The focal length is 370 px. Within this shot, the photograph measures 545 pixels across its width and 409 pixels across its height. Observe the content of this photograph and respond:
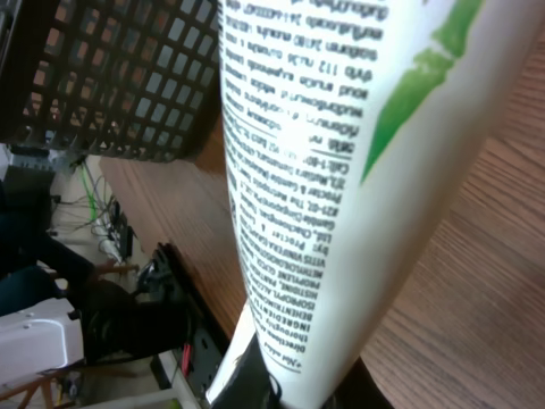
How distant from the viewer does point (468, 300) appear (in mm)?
292

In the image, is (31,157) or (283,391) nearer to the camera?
(283,391)

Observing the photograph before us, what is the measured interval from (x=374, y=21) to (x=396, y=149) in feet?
0.050

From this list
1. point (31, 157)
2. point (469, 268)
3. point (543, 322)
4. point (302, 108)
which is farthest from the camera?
point (31, 157)

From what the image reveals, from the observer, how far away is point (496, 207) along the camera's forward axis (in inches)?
11.30

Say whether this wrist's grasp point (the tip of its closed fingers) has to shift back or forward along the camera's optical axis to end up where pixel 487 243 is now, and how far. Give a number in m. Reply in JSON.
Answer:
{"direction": "forward", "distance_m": 0.193}

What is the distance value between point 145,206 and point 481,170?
1.914ft

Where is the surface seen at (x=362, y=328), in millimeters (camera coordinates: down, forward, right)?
(21, 60, 15)

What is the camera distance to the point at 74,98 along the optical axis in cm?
44.1

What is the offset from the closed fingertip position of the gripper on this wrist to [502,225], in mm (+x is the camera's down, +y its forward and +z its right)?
(-17, 187, 178)

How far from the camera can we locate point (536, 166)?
0.271 metres

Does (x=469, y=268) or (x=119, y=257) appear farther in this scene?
(x=119, y=257)

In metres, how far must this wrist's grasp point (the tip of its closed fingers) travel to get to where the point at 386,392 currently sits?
0.288

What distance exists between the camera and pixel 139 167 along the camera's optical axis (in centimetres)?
75.9

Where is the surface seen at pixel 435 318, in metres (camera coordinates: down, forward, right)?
(0.099, 0.308, 0.141)

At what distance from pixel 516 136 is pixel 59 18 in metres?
0.450

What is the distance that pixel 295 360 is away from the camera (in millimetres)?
62

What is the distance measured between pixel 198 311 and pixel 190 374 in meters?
0.081

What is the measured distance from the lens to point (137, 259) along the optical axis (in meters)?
2.538

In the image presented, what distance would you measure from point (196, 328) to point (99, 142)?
0.274 metres

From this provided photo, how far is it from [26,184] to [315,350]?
4.519 m

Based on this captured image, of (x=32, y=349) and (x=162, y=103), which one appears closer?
(x=32, y=349)

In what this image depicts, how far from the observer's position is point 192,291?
0.540 m

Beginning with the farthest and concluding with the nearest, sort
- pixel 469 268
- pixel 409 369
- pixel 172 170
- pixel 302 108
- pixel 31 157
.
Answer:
pixel 31 157, pixel 172 170, pixel 409 369, pixel 469 268, pixel 302 108

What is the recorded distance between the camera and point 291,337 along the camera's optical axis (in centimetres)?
6.1

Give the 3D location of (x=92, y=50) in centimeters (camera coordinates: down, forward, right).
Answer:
(-17.2, 42.5, -20.0)

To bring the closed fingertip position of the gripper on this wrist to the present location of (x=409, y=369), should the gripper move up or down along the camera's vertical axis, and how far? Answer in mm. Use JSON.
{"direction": "down", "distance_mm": 112}
